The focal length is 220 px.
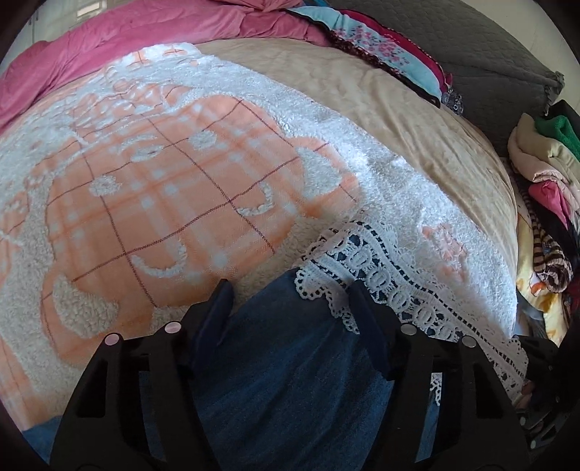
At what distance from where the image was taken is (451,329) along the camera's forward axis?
94 millimetres

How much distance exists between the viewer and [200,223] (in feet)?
0.41

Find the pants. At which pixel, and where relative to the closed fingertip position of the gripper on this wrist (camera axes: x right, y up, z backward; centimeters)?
(290, 380), offset (0.0, -3.1, 4.8)

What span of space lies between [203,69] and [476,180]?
0.46 meters

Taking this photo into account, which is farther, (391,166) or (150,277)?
(391,166)

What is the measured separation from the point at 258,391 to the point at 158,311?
61 millimetres

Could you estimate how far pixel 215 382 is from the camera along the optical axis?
0.247 ft

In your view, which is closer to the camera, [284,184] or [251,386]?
[251,386]

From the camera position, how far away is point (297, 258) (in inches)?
4.95

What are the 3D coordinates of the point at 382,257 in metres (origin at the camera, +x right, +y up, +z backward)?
(0.049, -0.014, -0.111)

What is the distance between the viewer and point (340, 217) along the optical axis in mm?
148

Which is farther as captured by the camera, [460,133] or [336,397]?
[460,133]

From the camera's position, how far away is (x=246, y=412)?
7.1cm

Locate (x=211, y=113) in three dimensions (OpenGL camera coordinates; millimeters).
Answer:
(-73, 110, -180)

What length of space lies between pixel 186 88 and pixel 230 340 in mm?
241

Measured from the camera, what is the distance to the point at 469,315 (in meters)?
0.10

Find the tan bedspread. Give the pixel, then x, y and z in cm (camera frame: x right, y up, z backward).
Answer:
[417, 119], at (23.5, 20.7, -32.8)

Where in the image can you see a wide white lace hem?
(384, 267)

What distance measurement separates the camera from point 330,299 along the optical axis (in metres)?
0.10

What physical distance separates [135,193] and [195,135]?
0.246ft

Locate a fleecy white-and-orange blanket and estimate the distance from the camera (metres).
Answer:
(152,203), 0.125 metres
